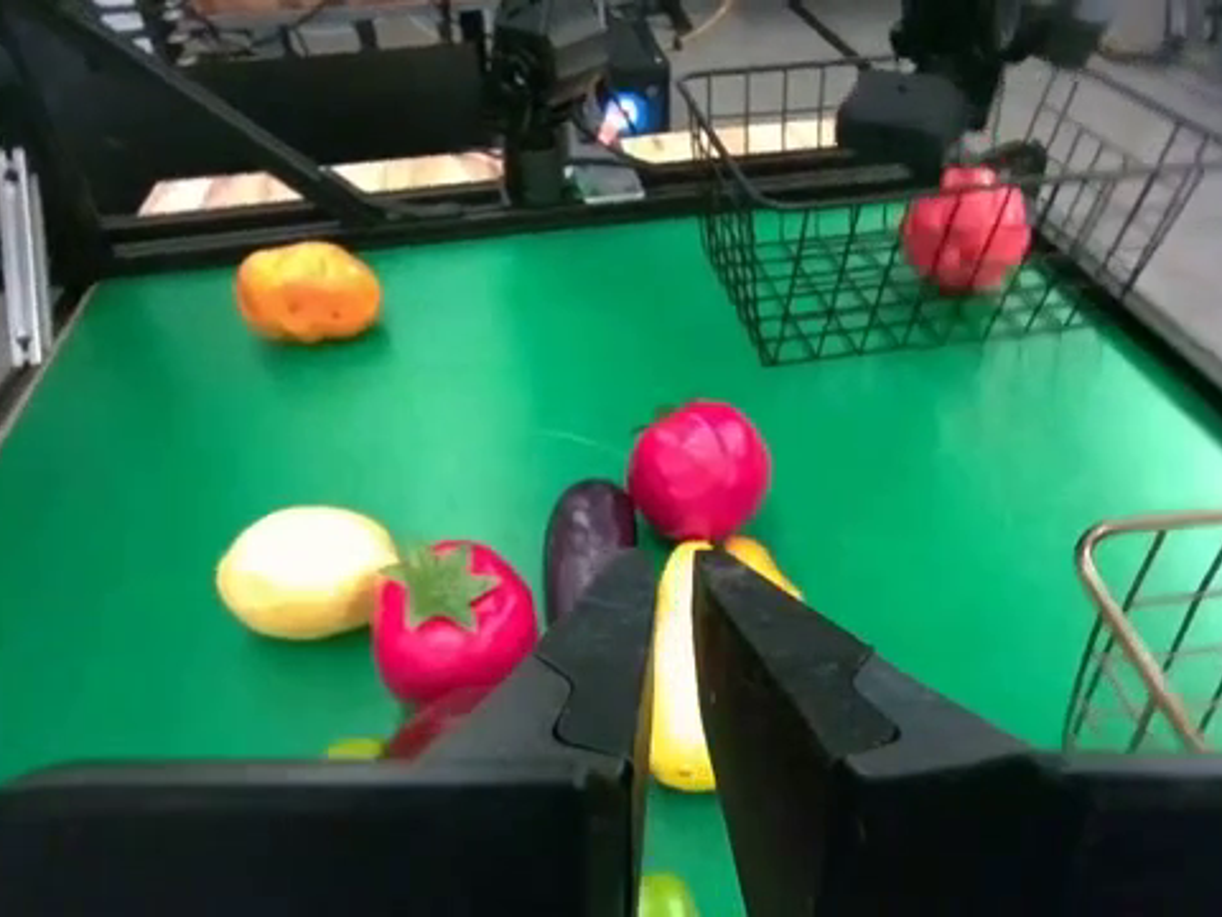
(1) which way does the smooth orange oval toy fruit seen at 304,289 need to move to get to the tomato seen at 701,459? left or right?
Solution: right
(2) Camera-relative depth: does the black basket seen at 831,294 move closer or farther to get to the tomato seen at 701,459?
Solution: closer
(3) Which direction must the black basket seen at 831,294 be moved, horizontally, to be centred in the photograph?
Solution: left
